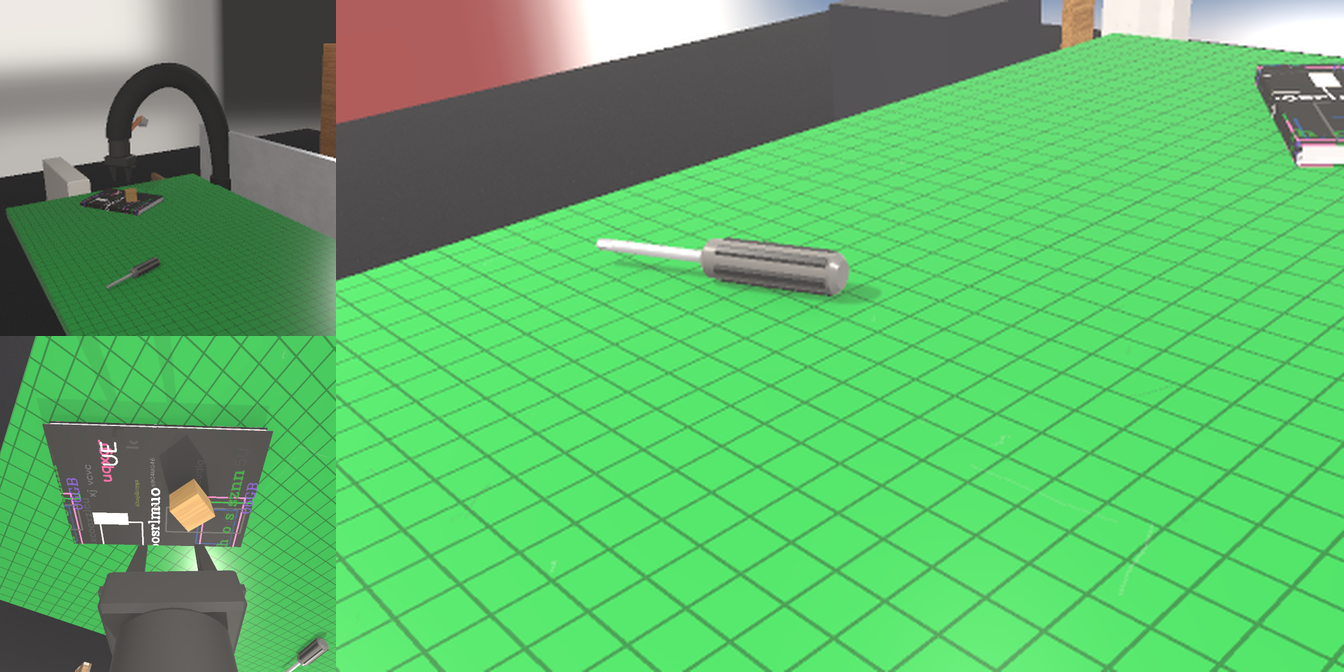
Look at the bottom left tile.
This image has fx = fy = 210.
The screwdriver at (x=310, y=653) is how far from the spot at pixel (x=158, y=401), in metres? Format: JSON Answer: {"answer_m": 0.514}
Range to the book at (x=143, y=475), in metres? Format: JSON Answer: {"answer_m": 0.214}
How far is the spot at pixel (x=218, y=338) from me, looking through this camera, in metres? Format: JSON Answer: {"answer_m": 0.168}
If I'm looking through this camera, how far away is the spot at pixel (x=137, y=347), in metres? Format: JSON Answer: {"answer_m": 0.171}
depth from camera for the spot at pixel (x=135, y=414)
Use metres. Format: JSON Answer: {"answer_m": 0.197}
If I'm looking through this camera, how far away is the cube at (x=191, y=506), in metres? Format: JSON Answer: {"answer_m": 0.197}
